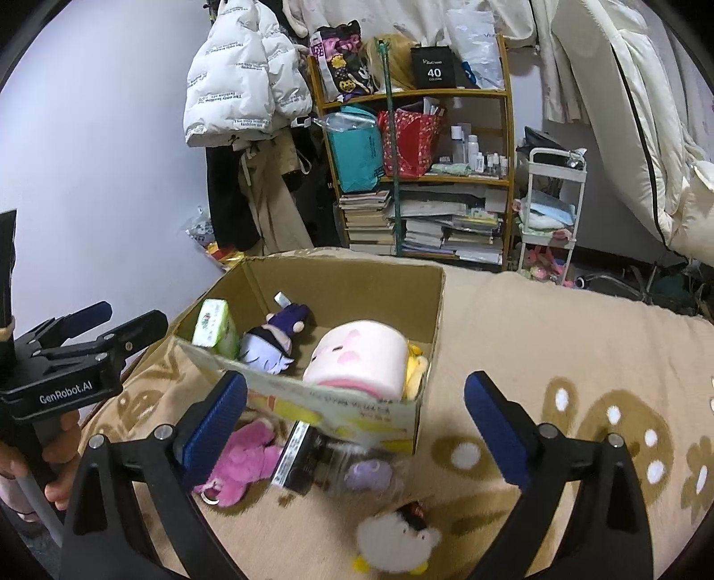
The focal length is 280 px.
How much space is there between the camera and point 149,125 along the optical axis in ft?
2.502

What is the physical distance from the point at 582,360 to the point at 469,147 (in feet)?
2.942

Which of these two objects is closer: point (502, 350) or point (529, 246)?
point (502, 350)

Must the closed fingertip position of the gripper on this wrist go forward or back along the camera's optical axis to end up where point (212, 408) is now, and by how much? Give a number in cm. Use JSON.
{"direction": "back", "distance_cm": 5.3}

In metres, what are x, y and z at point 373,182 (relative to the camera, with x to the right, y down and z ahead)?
(0.063, -0.422, 0.965)

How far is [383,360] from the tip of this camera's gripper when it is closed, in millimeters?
54

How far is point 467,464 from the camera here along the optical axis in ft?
0.667

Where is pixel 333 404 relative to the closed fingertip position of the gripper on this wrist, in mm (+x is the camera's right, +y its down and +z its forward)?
(-17, 40, 54)

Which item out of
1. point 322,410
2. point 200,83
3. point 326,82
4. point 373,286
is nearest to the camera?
point 322,410

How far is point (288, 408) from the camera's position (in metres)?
0.225

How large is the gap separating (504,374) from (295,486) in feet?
0.799

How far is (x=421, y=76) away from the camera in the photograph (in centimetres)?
69.6

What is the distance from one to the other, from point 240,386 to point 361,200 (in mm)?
1021

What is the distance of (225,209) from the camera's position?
3.149 ft

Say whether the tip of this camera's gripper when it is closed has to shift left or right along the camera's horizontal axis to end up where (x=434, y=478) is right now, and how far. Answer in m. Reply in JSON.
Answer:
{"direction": "right", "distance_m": 0.069}

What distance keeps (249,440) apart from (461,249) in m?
1.032

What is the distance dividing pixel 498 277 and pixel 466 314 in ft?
0.372

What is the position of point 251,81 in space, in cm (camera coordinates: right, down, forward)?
(-32.0, -65.5, 60.4)

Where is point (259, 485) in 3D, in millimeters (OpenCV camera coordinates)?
(-97, 189, 216)

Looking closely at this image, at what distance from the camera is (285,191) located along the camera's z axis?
3.404 ft

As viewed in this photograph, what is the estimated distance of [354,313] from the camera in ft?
1.075

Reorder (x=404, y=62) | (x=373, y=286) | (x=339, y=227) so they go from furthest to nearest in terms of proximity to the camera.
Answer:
(x=339, y=227), (x=404, y=62), (x=373, y=286)

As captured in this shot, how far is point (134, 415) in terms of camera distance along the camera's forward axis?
29.5 centimetres

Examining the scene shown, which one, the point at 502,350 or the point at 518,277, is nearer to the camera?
the point at 502,350

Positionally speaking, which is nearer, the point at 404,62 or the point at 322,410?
the point at 322,410

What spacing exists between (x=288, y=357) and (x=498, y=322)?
0.887ft

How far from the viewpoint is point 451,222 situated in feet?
3.285
